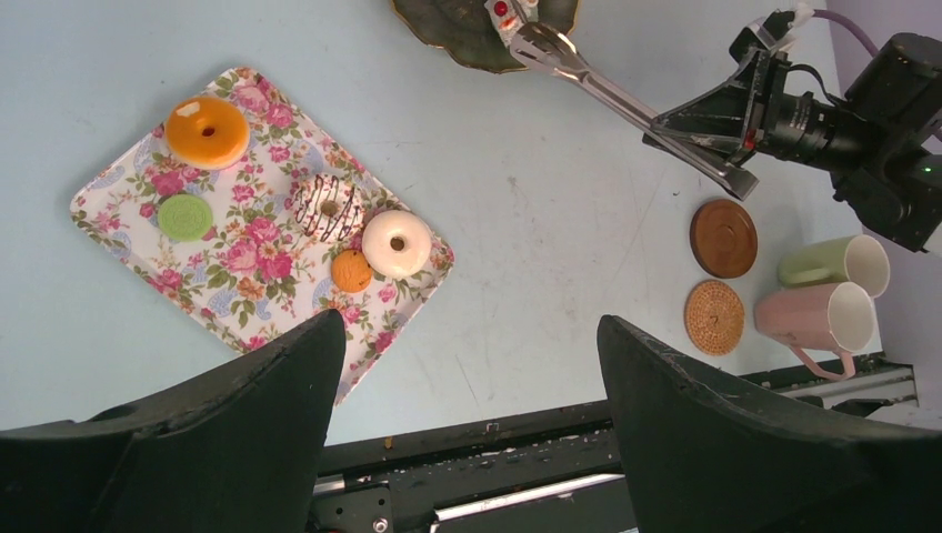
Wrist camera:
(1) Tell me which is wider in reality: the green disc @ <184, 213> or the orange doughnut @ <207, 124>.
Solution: The orange doughnut.
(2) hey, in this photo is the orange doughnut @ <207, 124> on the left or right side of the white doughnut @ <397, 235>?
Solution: Left.
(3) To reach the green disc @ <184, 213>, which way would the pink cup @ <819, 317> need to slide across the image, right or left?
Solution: Left.
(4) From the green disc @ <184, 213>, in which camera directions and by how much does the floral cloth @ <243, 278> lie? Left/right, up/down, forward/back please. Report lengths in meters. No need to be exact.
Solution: Right by 0.05 m, down by 0.06 m and forward by 0.01 m.
